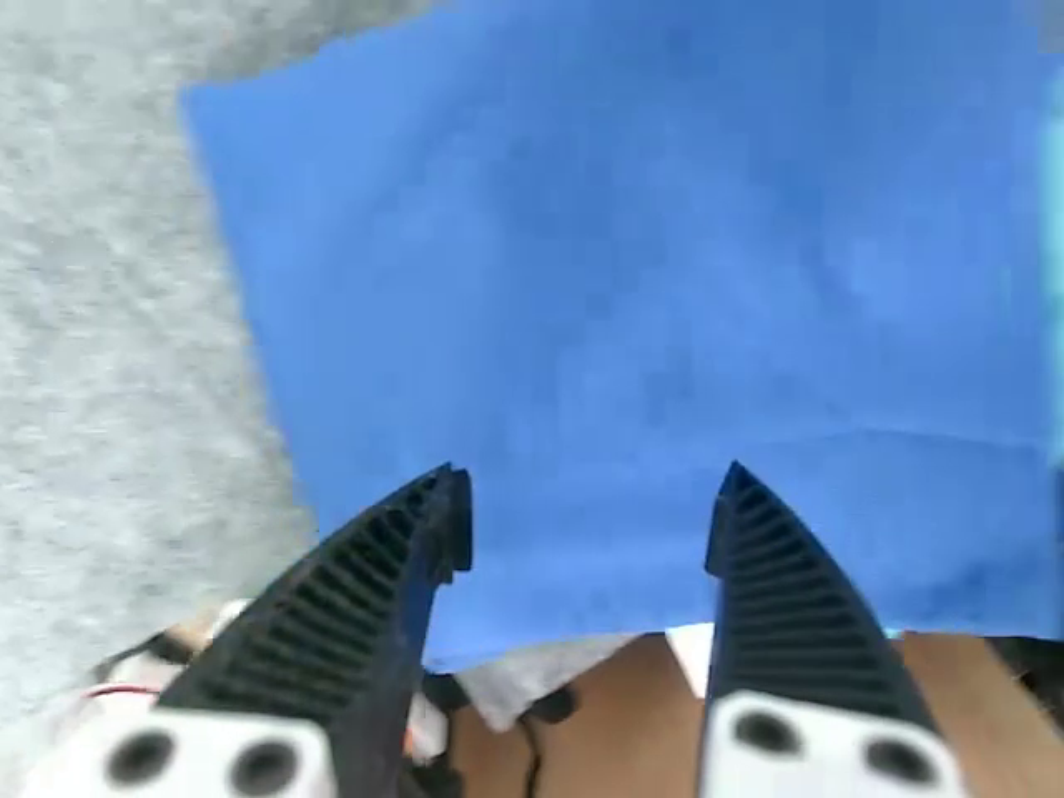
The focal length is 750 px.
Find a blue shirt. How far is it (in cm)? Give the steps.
Pixel: (665, 250)
Endpoints: (255, 335), (1049, 335)
Size in the image = 1049 - 255 = 794 px
Actual size ~ 20.5 cm
Depth = focal length * actual size / size in the image = 750 * 20.5 / 794 = 19.4 cm
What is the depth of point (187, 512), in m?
0.234
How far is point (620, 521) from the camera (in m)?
0.218
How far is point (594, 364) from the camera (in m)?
0.202
